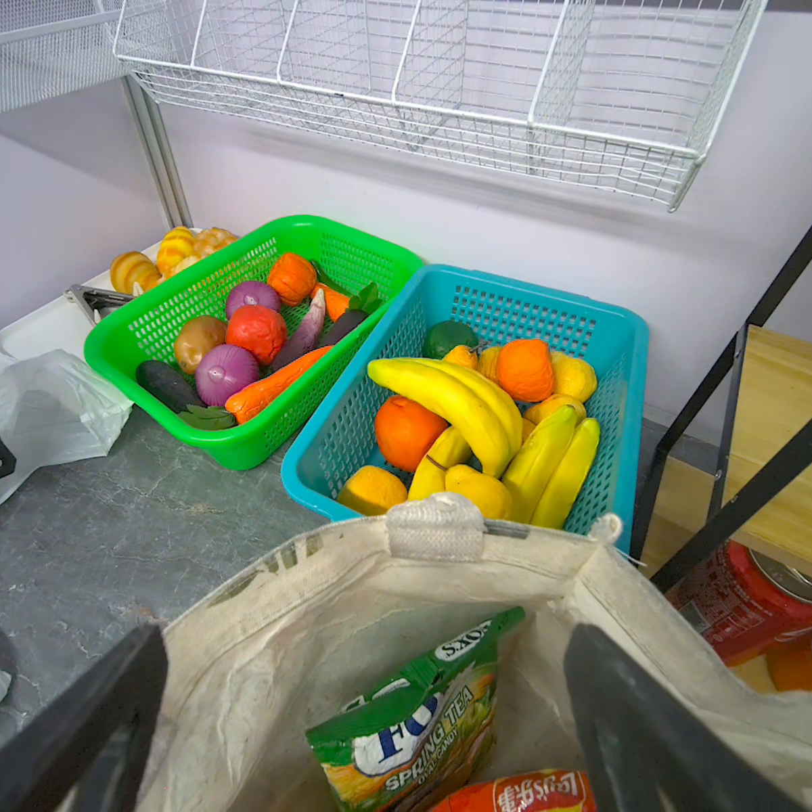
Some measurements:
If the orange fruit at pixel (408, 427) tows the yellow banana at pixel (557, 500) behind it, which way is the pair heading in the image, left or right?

left

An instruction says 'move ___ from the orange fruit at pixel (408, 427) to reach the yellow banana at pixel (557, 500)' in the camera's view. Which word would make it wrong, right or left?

left

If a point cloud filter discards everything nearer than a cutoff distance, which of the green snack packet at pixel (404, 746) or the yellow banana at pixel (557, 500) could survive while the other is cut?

the yellow banana

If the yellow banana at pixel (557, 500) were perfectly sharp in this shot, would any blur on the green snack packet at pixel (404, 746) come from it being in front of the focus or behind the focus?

in front of the focus

